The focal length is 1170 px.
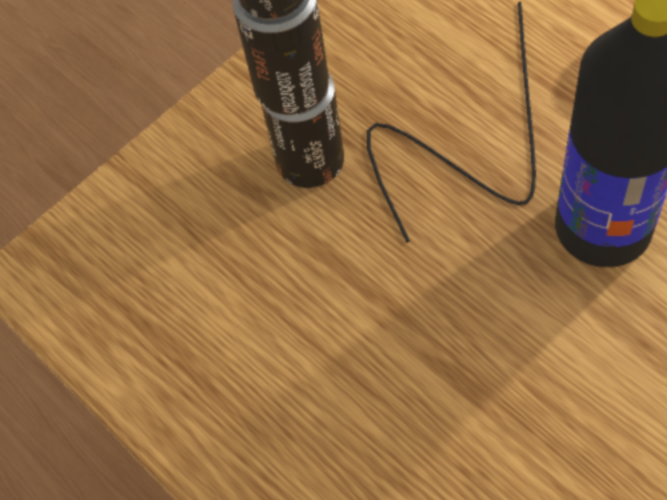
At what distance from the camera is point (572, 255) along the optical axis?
3.419 feet

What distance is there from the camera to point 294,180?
1.087m

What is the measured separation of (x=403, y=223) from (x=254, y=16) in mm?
271

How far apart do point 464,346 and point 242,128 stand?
0.312 m

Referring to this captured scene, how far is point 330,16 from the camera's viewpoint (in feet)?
3.907

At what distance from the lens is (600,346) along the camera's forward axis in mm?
1003

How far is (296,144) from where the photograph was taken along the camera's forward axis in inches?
40.42

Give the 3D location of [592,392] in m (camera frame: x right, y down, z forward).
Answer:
(0.218, 0.120, 0.984)

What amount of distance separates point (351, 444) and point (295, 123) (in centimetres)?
27.6

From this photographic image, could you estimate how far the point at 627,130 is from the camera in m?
0.841

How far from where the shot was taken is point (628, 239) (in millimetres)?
990

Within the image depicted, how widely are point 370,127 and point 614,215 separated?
0.273 meters

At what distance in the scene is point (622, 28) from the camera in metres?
0.812

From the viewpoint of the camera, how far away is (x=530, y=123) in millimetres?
1107

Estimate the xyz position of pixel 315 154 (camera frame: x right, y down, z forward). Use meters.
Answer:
(-0.016, -0.086, 1.044)

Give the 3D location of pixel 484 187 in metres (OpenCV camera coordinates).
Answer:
(0.140, -0.058, 1.079)
